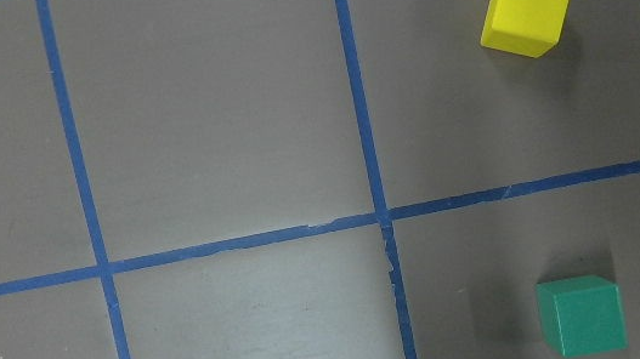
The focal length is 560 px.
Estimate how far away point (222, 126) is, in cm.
46.2
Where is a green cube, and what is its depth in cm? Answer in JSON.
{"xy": [581, 315], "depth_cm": 42.2}
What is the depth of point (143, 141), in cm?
46.4
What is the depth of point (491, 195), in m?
0.46
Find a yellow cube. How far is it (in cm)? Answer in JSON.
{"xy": [526, 11], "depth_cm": 39.9}
